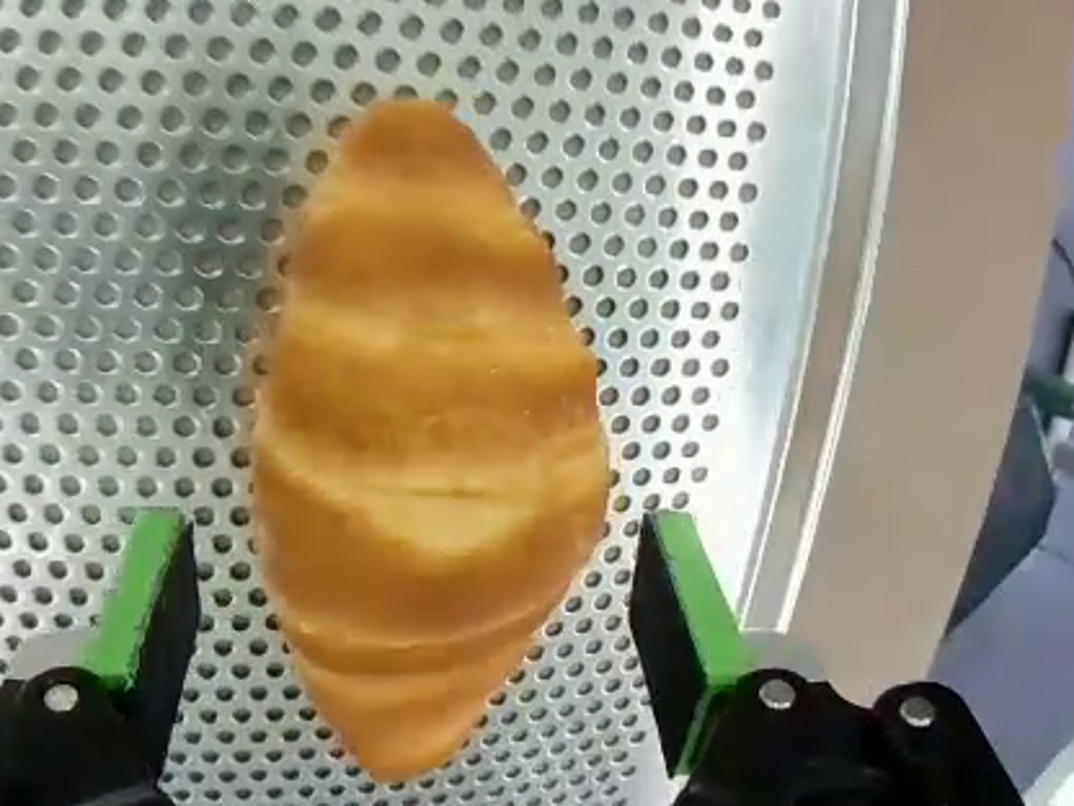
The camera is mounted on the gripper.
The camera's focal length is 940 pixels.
The physical width of the bread at pixel (429, 445) comes out to 0.061 m.
